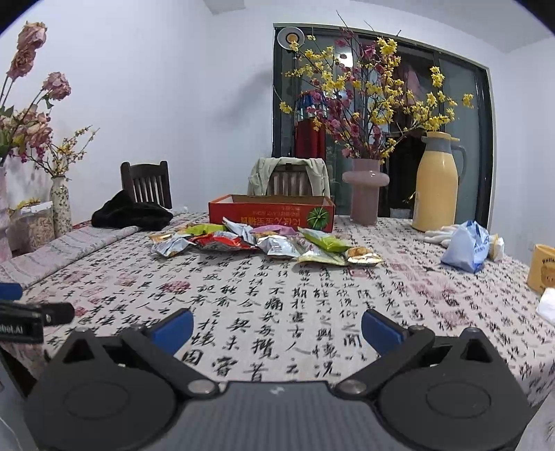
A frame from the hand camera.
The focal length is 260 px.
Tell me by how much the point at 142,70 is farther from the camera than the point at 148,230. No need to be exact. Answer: 33 cm
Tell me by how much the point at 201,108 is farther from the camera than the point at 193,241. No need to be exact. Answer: 140 cm
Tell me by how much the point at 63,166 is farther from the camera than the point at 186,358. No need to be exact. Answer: 34 cm
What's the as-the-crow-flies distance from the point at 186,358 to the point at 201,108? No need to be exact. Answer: 220 cm
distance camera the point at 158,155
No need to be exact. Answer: 133 cm
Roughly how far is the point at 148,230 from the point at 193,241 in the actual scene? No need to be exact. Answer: 26 cm
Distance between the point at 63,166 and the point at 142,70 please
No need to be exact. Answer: 84 cm
